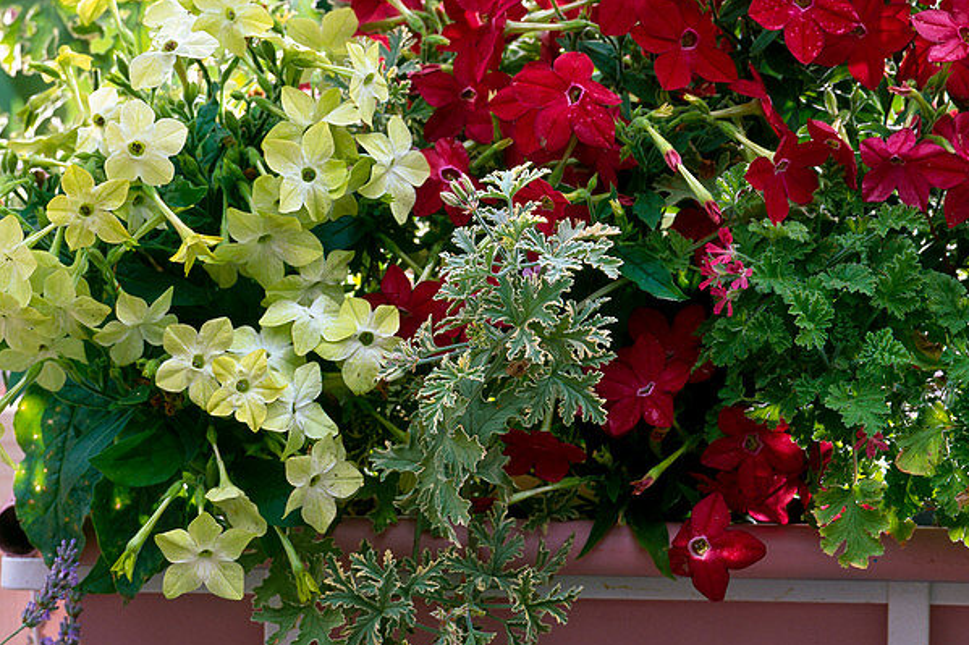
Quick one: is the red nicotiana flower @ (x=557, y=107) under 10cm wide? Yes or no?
yes

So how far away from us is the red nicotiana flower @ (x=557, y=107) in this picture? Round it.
~120cm

